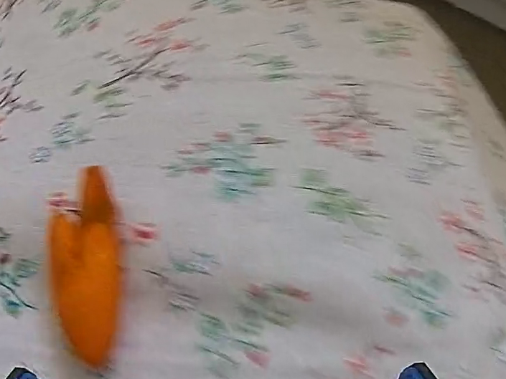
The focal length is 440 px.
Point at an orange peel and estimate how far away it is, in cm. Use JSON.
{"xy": [90, 279], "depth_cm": 17.6}
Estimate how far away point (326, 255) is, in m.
0.202
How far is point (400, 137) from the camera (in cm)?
23.0
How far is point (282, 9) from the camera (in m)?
0.255
